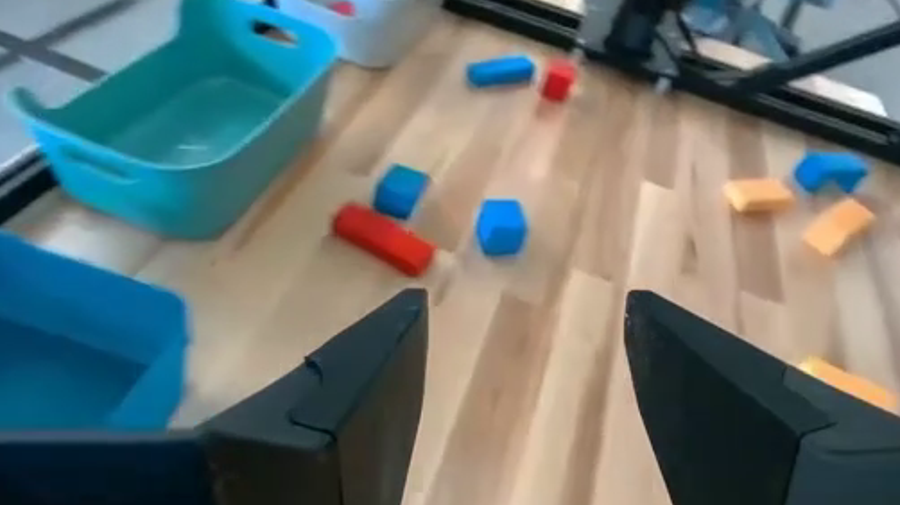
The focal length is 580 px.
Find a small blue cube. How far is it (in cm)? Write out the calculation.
Location: (502, 222)
Opposite edges: (501, 199), (501, 255)
Apparent span = 255 − 199 = 56 px
Real span ≈ 4.2 cm
Depth = focal length × real span / apparent span = 580 × 4.2 / 56 = 43.5 cm
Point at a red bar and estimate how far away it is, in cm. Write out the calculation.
Location: (370, 231)
Opposite edges: (338, 213), (429, 264)
Apparent span = √((429 − 338)² + (264 − 213)²) = 104 px
Real span ≈ 7.6 cm
Depth = focal length × real span / apparent span = 580 × 7.6 / 104 = 42.4 cm
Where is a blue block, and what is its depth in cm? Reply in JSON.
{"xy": [402, 185], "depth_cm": 44.7}
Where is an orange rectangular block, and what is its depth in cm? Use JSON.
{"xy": [845, 221], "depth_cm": 52.2}
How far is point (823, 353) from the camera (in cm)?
44.0
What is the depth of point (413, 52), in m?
0.626
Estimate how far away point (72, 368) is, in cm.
31.5
